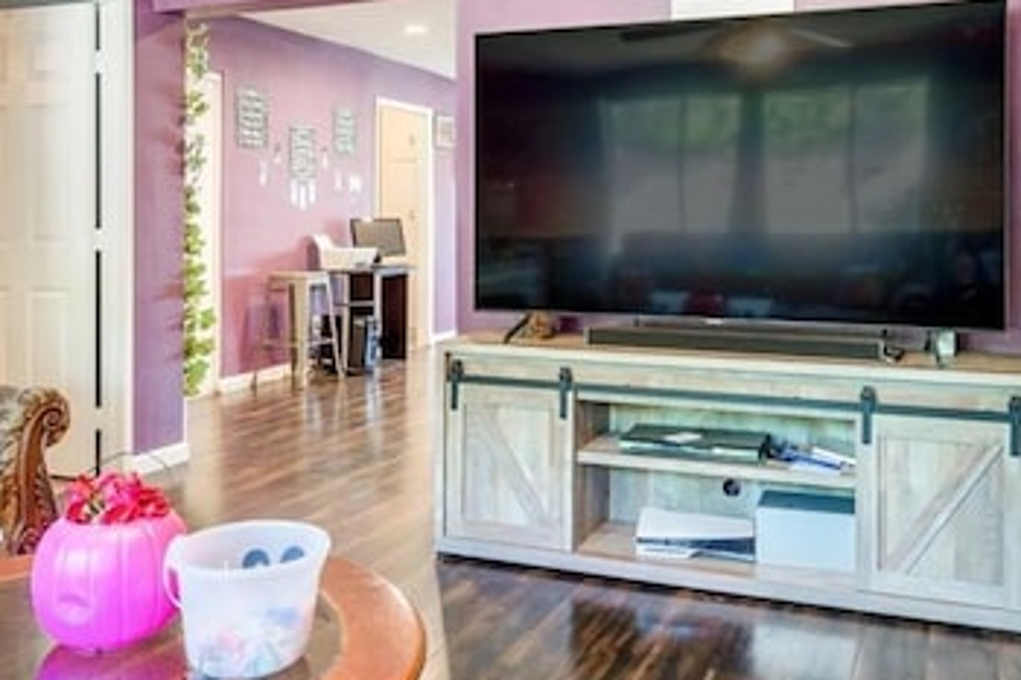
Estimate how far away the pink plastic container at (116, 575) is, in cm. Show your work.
Opposite edges: (30, 583), (170, 584)
Actual size ≈ 20.3 cm
Apparent size = √((170 - 30)² + (584 - 583)²) = 140 px
Focal length ≈ 970 px
Distance from the camera = focal length × actual size / apparent size = 970 × 20.3 / 140 = 140.7 cm
